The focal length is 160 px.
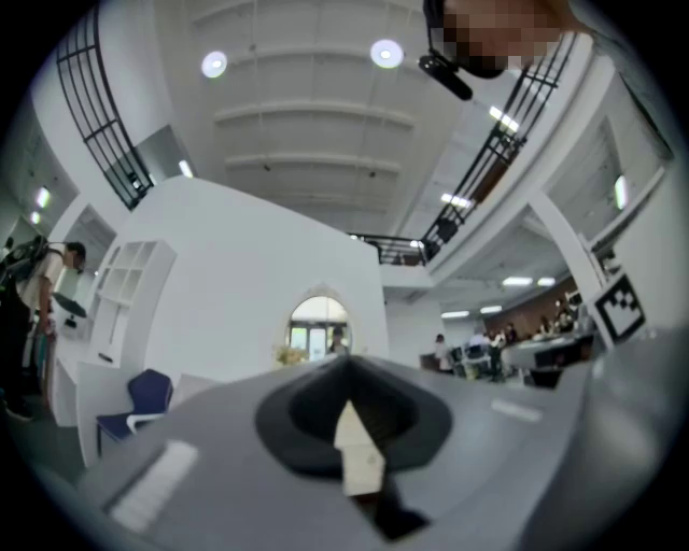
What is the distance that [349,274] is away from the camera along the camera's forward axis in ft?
4.11

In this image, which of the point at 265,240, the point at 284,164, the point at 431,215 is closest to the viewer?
the point at 265,240

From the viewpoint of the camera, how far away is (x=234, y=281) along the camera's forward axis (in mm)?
1095

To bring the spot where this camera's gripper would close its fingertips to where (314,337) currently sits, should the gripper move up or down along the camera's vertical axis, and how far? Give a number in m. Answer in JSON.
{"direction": "down", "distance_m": 0.347}

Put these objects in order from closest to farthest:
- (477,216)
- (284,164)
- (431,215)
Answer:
(477,216)
(284,164)
(431,215)

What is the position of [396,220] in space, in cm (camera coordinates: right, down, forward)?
(159.9, -181.2, 488.2)

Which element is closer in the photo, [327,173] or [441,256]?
[441,256]

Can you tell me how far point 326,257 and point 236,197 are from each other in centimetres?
136.0

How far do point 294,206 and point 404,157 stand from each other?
381.9 centimetres

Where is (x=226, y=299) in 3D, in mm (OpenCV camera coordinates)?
(-879, 169, 1025)

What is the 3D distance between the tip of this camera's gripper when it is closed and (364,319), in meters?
1.03

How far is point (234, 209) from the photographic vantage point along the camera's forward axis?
1.44 m

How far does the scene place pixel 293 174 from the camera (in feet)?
13.70

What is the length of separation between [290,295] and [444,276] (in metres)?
2.84

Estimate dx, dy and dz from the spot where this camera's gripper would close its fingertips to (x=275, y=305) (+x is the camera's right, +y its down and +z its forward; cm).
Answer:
(-50.2, 14.3, 94.8)

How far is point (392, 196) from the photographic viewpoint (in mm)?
4920

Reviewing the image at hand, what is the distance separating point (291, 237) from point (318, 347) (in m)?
0.93

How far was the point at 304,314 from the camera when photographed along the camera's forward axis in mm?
1075

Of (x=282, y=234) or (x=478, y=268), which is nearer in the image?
(x=282, y=234)

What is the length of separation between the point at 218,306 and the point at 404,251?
359.0 cm

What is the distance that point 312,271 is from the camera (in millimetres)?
1215

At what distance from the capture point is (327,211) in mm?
5445

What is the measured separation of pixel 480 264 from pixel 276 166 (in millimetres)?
5722

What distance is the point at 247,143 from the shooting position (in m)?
3.24

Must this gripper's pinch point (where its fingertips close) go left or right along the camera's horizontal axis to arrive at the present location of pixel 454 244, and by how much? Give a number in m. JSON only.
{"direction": "right", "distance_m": 1.850}

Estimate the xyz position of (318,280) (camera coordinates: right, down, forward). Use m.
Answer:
(-0.210, 0.027, 1.187)

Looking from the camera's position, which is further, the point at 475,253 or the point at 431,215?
the point at 431,215
